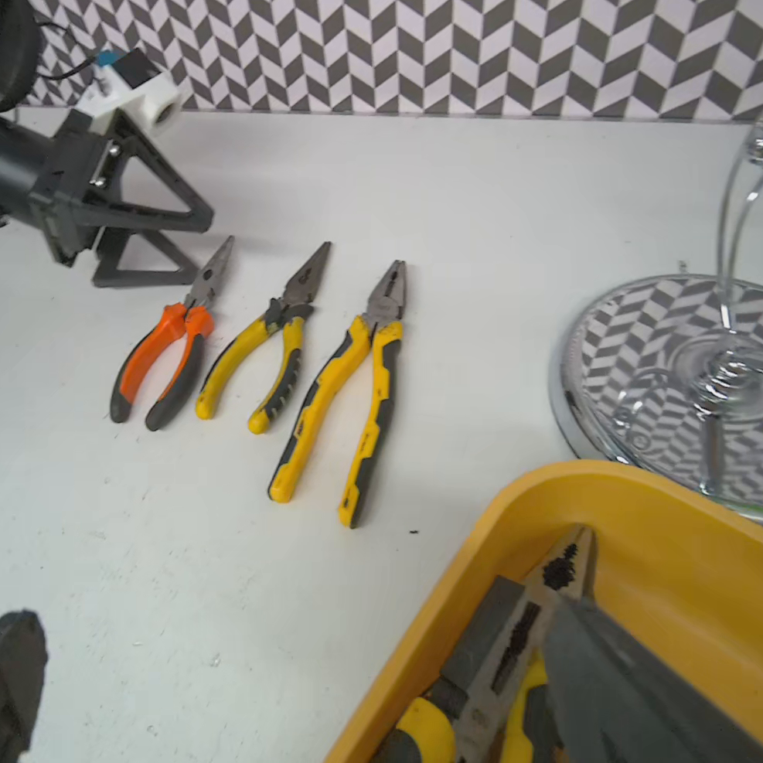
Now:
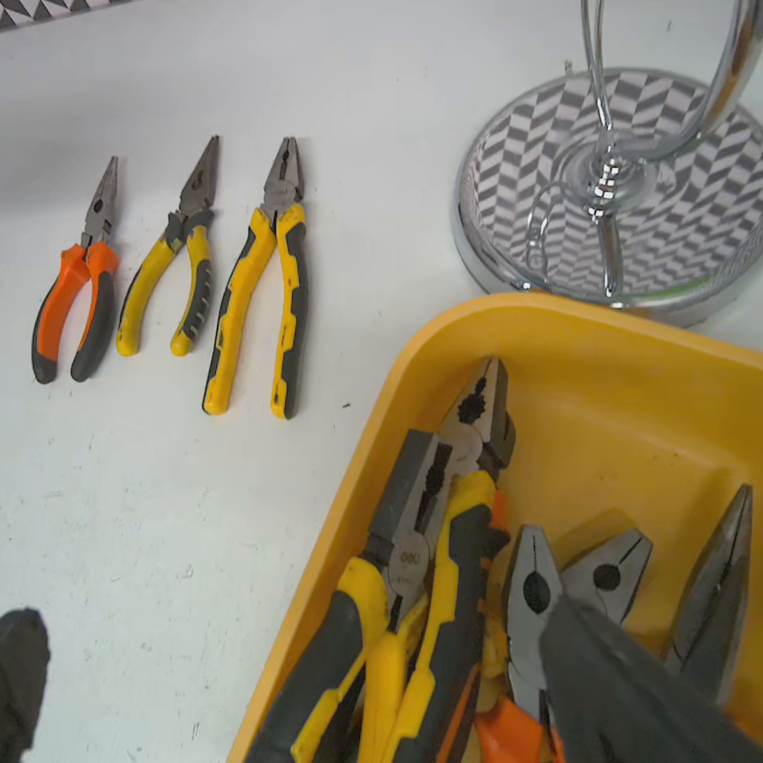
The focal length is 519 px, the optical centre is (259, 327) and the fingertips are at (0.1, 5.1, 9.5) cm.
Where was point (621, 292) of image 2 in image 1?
[730, 499]
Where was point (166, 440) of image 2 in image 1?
[222, 513]
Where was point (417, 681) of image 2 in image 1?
out of view
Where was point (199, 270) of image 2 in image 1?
[290, 357]
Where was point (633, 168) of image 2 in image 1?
[752, 377]
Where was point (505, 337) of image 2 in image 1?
[606, 509]
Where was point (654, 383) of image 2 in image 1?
out of view
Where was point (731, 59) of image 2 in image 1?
out of view
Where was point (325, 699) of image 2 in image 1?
out of view
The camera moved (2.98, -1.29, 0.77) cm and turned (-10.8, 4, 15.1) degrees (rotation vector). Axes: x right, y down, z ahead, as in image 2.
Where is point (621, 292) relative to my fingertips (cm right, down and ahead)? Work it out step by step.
In image 1: (730, 499)
Lens distortion: small
Corrected for the turn = (730, 499) rotated by (10.8, -4, -15.1) degrees = (673, 278)
Parallax in x = 673 - 621 = 52 px
Pixels from centre = 673 - 259 = 414 px
Depth = (focal length × move right - pixels from centre × move ahead) / parallax = (519 × 2.98 - 414 × 0.77) / 52 = (1546.62 - 318.78) / 52 = 1227.84 / 52 = 23.6 cm
Right of the camera = (x - centre x) × depth / focal length = (621 - 259) × 23.6 / 519 = 16.5 cm
Down from the camera = (y - centre y) × depth / focal length = (292 - 327) × 23.6 / 519 = -1.6 cm
From the fingertips = (right, down, depth) - fingertips = (16.5, -1.6, 23.6) - (0.1, 5.1, 9.5) = (16.4, -6.7, 14.1) cm
Would the fingertips close on that exact spot? no
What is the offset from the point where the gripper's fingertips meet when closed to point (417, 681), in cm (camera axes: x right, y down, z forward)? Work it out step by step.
In image 1: out of view, so can't triangulate
Depth ≈ 15.6 cm
Right of the camera ≈ 4.7 cm
Down from the camera ≈ 9.9 cm
From the fingertips = (right, down, depth) - fingertips = (4.7, 9.9, 15.6) - (0.1, 5.1, 9.5) = (4.6, 4.8, 6.1) cm
Would the fingertips close on that exact spot? no
